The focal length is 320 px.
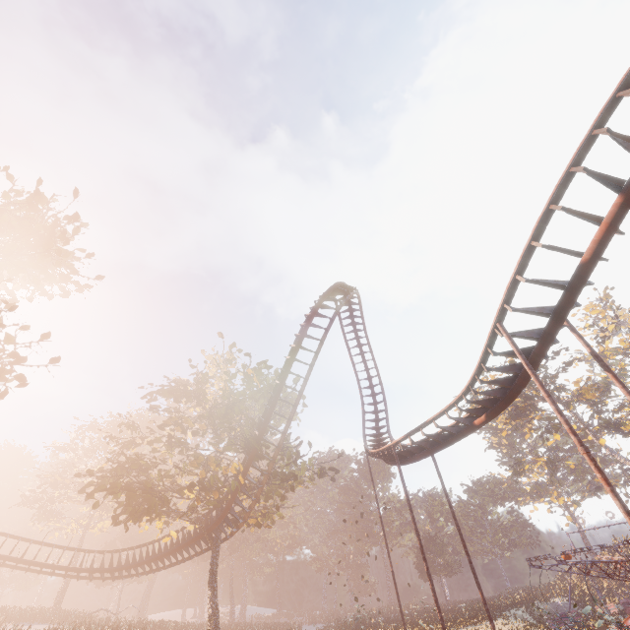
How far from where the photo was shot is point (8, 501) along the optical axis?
203ft

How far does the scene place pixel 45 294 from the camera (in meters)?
14.9

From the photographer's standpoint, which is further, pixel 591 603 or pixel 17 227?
pixel 591 603

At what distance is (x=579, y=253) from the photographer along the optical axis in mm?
8172

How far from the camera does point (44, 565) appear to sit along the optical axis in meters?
26.5

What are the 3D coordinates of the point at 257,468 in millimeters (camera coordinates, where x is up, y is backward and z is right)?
(-9635, -19828, -3625)

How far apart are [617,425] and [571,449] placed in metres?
27.4

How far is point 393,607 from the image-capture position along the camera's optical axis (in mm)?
54531

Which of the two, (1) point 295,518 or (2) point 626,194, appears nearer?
(2) point 626,194

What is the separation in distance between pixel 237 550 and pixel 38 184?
63.0 metres

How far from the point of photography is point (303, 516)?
70438mm

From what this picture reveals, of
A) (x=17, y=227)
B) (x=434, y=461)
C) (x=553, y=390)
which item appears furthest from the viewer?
(x=553, y=390)

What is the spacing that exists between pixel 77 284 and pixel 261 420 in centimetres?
1323

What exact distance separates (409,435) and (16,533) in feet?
249

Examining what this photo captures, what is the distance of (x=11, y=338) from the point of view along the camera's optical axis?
1145 centimetres

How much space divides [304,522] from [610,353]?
65.8m

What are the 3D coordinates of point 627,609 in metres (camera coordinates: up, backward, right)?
(-24.55, -26.23, 26.03)

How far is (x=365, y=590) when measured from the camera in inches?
2470

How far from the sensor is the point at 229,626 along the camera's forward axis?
136 feet

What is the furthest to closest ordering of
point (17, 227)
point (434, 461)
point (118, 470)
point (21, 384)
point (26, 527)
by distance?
point (26, 527)
point (118, 470)
point (434, 461)
point (17, 227)
point (21, 384)

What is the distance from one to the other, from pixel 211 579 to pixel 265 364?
14.0 m

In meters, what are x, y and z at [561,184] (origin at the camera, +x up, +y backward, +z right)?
(3.37, -8.14, 6.37)

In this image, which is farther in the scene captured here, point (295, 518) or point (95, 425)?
point (295, 518)
